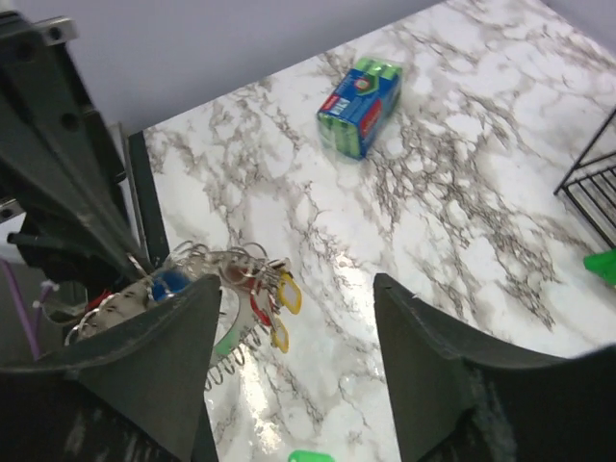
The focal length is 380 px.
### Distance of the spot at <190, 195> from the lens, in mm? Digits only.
567

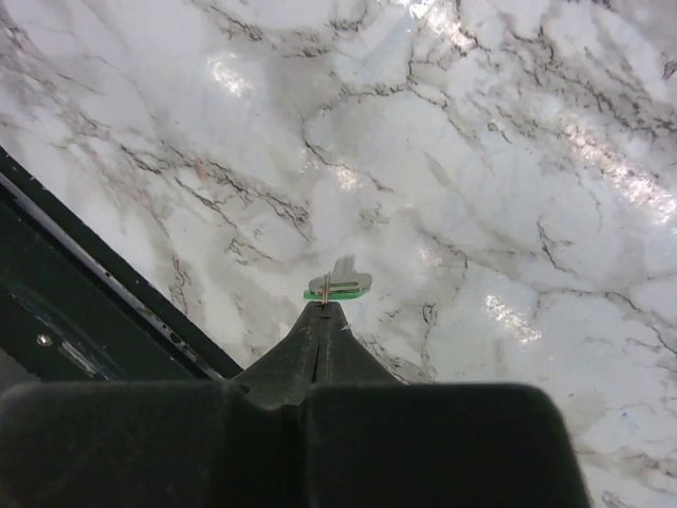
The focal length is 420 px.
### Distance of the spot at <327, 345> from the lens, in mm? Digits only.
100

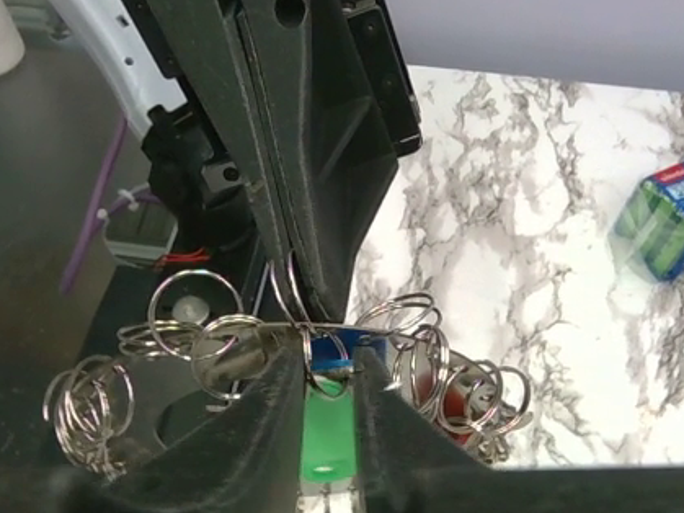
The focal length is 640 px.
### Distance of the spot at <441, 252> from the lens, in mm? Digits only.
558

